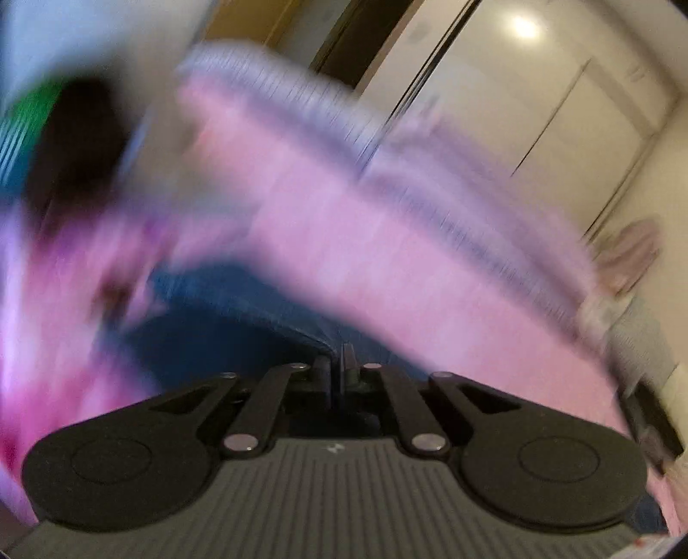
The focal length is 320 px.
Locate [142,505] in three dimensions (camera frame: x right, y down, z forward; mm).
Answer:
(-34, 39, 38)

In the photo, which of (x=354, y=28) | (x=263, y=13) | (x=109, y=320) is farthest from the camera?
(x=354, y=28)

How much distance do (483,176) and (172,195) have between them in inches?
26.41

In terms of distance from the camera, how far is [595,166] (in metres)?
1.685

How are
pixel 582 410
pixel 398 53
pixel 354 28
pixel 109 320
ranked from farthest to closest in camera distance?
pixel 354 28, pixel 398 53, pixel 582 410, pixel 109 320

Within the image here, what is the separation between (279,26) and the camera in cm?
157.9

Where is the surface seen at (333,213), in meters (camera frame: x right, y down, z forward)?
(-0.005, -0.102, 0.504)

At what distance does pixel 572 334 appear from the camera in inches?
30.63

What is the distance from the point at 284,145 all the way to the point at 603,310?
132.1 cm

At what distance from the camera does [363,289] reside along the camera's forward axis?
376 mm

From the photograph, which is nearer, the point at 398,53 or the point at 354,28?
the point at 398,53

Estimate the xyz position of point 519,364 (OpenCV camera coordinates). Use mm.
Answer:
(317, 149, 483)

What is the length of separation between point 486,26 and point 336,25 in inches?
57.53

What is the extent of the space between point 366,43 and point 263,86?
7.811 ft

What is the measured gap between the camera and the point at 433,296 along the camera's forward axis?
48.1 centimetres

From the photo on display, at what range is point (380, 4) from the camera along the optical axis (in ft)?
7.019

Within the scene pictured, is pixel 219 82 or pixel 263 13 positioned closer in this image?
pixel 219 82

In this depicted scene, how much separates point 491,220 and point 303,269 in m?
0.574

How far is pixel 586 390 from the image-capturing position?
1.996 feet

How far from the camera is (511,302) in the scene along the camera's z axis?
0.720 meters

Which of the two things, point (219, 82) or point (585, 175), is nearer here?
point (219, 82)

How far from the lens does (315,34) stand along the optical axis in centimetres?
238.1

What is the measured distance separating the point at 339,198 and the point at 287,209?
0.171 m
